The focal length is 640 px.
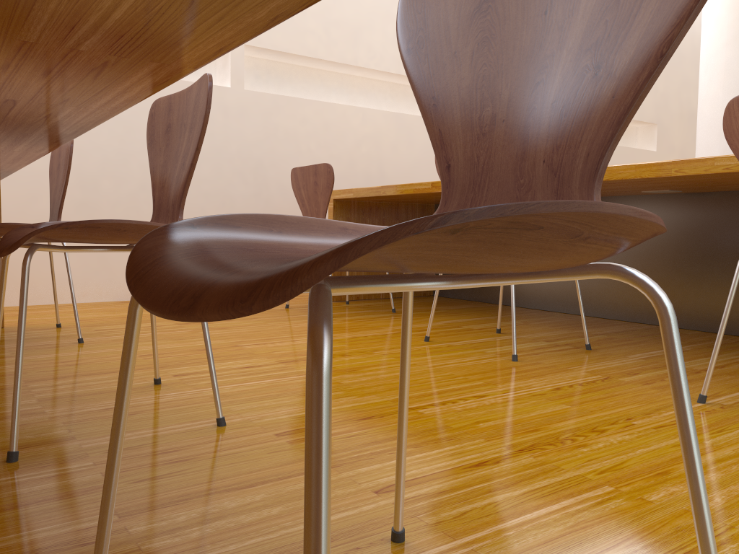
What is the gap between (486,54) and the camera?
2.04 feet

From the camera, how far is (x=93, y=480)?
3.18 feet

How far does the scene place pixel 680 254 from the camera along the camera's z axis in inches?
104

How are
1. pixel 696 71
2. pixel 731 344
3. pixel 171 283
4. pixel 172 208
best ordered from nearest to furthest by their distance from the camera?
pixel 171 283
pixel 172 208
pixel 731 344
pixel 696 71

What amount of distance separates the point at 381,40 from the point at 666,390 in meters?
3.35

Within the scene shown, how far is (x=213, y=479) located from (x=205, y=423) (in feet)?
0.97

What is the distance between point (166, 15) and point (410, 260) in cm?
34

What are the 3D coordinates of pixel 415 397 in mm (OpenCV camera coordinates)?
(106, 280, 1481)

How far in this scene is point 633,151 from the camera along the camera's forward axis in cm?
601

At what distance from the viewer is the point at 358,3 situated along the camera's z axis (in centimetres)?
416

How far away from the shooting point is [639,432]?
1240 mm

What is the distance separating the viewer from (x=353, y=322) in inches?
107

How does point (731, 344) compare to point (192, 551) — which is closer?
point (192, 551)

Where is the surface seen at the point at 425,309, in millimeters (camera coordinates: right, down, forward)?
(282, 162, 3226)

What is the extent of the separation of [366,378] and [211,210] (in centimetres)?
229

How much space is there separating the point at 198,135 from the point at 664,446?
1.04m

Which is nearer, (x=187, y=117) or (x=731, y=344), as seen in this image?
(x=187, y=117)

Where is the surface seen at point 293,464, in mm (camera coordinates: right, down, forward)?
(-124, 307, 1045)

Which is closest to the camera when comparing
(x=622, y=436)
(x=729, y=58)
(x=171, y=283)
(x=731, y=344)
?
(x=171, y=283)

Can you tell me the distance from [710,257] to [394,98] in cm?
270

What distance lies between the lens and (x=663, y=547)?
0.78 m

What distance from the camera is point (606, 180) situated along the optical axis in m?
2.09

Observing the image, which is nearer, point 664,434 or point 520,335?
point 664,434
